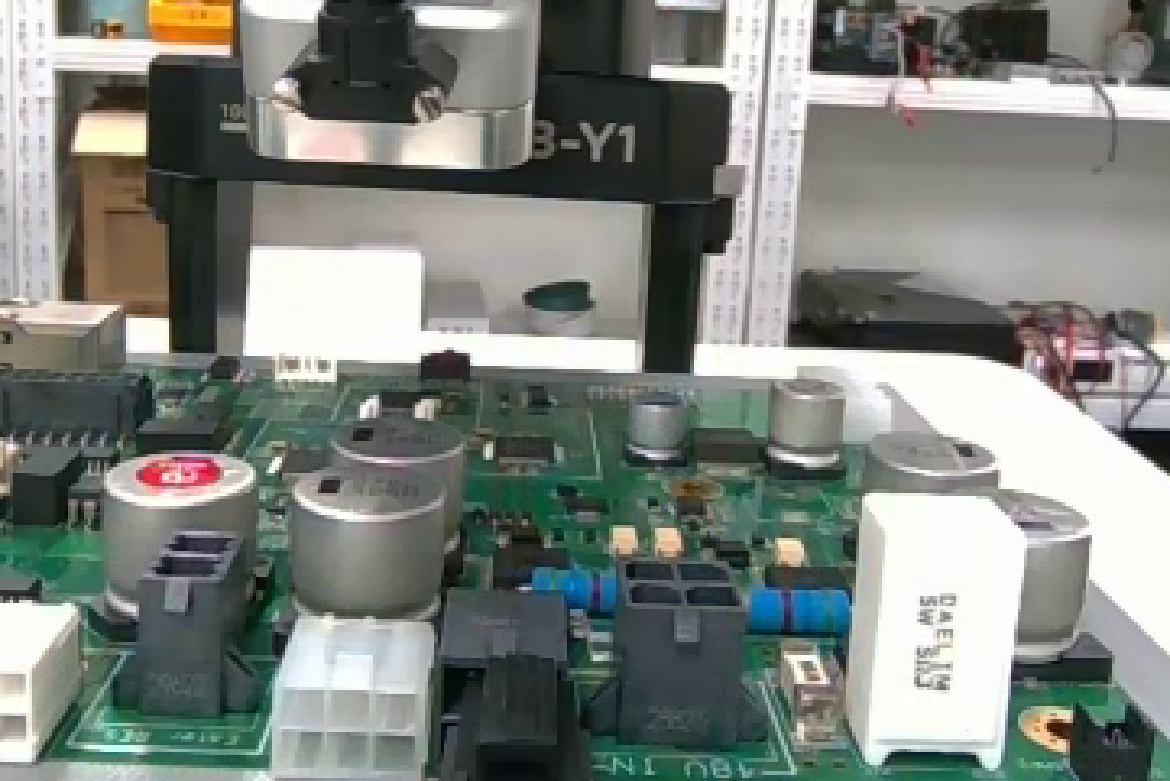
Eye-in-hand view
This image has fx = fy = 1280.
Question: The white block located at [931, 643] length (inches)? Tell me briefly.
Answer: Somewhere around 1.1 inches.

Question: Measure the width of the white block located at [931, 643] from the image. Give it in inches. Answer in a sentence.
Answer: It measures about 0.7 inches.

Question: If I'm looking through this camera, how far away is the black connector located at [1093, 753] (inches)? Answer in a sentence.
Answer: The black connector located at [1093, 753] sits about 5.3 inches away.

